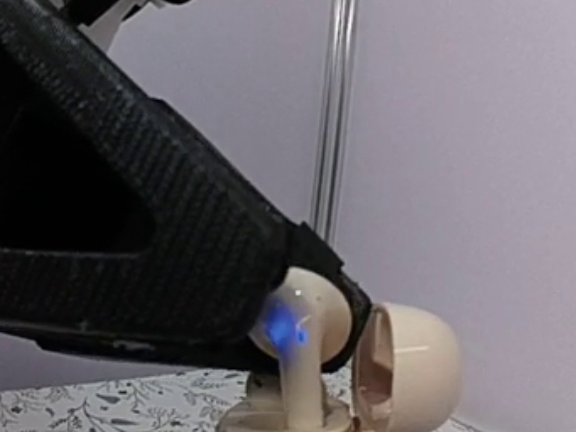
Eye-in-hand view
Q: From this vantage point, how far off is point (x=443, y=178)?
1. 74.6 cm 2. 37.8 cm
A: 1.
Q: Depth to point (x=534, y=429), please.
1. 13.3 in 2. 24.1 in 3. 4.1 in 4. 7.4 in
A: 2.
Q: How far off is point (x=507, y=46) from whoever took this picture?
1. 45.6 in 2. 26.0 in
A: 2.
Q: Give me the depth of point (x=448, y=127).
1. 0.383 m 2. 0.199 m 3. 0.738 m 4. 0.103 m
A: 3.
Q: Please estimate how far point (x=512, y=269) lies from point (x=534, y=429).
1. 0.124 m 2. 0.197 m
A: 2.
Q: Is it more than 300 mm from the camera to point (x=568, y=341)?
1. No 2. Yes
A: 2.
